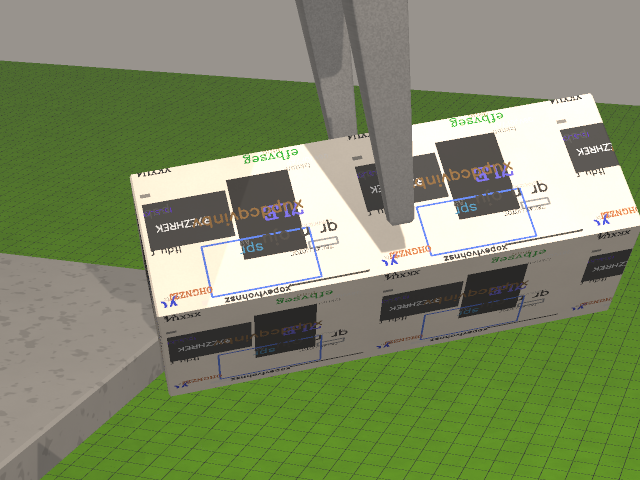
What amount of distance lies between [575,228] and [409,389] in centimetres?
221.5

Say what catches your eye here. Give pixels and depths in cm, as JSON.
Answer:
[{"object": "box", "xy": [367, 282], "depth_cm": 60.3}]

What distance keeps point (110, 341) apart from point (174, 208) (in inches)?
14.67

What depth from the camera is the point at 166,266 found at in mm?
600

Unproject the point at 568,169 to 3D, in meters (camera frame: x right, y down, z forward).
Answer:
(0.106, -0.030, 0.628)

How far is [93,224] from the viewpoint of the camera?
150.15 inches

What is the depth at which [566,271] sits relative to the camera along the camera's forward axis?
63.6 cm

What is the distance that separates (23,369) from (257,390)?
189.3 cm

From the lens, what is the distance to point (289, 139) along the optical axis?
15.296 feet

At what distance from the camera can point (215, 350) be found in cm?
62.5

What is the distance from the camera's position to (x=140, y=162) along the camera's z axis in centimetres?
440.1

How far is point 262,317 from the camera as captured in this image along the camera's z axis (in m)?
0.609

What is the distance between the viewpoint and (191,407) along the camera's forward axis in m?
2.734

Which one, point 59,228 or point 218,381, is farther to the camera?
point 59,228

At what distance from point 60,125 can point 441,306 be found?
4327mm

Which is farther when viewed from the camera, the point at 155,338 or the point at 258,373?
the point at 155,338

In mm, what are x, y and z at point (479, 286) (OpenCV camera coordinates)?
(68, 20, 630)

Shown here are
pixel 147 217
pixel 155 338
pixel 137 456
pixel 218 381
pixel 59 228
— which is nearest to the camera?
pixel 147 217
